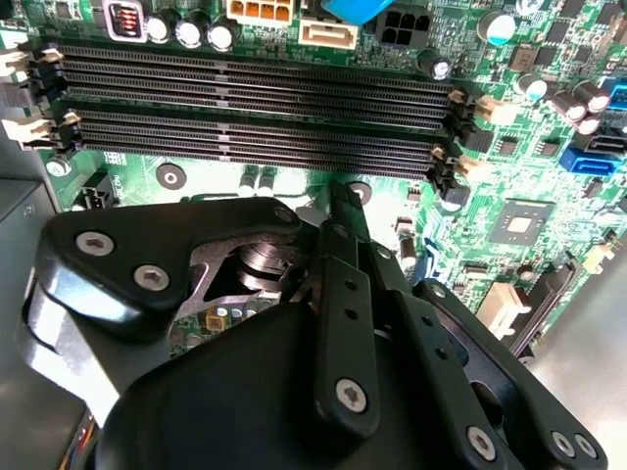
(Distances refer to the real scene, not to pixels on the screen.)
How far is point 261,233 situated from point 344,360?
4.4 centimetres

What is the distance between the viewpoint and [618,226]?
168mm

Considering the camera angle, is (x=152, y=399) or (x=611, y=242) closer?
(x=152, y=399)

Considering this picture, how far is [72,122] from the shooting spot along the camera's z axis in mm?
134

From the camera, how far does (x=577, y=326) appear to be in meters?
0.205

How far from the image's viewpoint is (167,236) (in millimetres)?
84

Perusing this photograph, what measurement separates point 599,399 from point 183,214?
22.0 centimetres

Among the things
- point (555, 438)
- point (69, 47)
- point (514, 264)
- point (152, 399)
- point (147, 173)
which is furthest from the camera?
point (514, 264)

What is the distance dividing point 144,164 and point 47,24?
5.2 cm

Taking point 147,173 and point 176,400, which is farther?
point 147,173

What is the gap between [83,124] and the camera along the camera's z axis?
135 millimetres

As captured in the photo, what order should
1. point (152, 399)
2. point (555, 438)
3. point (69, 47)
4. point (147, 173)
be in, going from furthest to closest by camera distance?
1. point (147, 173)
2. point (69, 47)
3. point (555, 438)
4. point (152, 399)

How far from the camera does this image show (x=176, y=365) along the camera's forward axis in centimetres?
6.3

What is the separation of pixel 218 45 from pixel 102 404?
9.8cm

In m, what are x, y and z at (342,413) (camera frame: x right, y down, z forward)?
(0.005, 0.029, 0.061)

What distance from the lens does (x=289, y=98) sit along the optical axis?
12.9 centimetres

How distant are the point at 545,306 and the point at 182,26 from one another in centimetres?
19.2

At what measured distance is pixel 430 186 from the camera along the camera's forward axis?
15.7 cm

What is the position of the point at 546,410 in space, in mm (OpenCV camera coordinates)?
(54, 41, 88)

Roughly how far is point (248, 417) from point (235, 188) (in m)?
0.112

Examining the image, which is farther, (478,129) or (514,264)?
(514,264)

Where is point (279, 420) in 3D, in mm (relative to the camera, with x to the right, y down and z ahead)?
(-5, 30, 62)

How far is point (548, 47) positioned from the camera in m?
0.124
